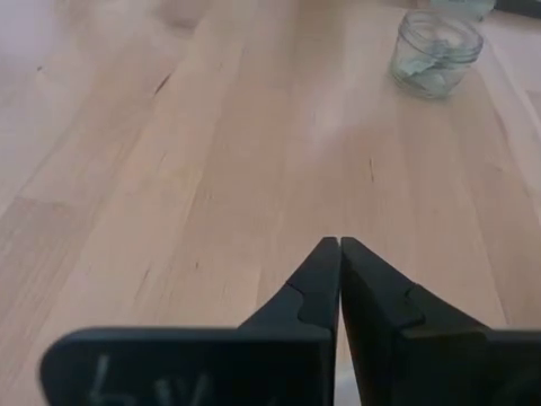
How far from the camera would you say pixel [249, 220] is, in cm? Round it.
Roughly 22 centimeters from the viewpoint.
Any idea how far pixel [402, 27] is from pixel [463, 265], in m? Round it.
Close to 0.21 meters.
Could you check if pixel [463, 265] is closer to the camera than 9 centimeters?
no
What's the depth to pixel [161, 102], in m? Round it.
The camera is 0.28 meters from pixel [161, 102].
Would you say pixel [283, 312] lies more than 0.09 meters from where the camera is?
no
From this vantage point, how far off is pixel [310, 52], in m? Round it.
It's about 0.34 meters away.
